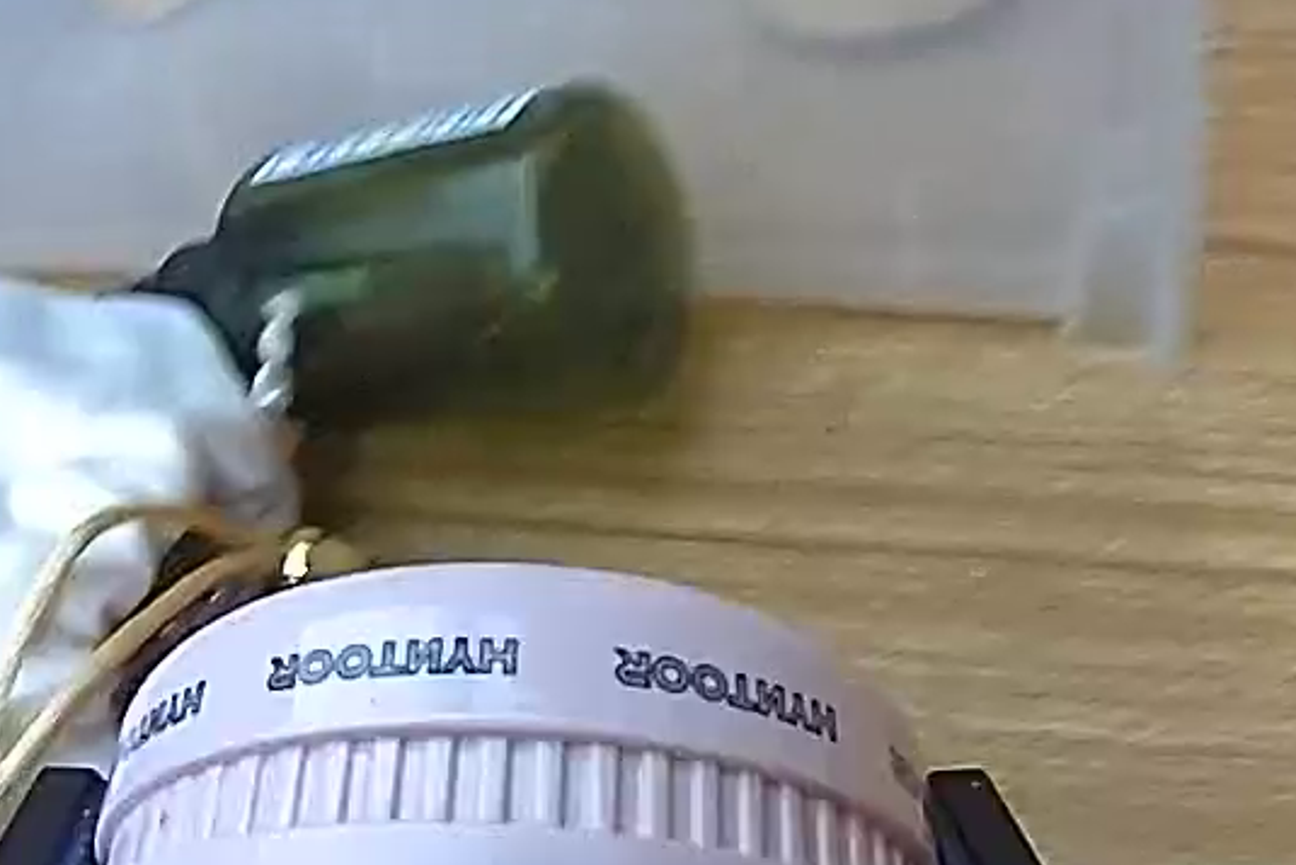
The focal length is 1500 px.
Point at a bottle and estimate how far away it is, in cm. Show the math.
Pixel: (492, 250)
Opposite edges: (406, 121), (433, 413)
Size in pixels = sqrt((433 - 406)^2 + (413 - 121)^2) = 293 px
Actual size: about 3.6 cm
Depth = focal length * actual size / size in pixels = 1500 * 3.6 / 293 = 18.4 cm
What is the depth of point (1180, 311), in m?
0.183
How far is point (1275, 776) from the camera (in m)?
0.144
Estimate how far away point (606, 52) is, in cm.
18.8
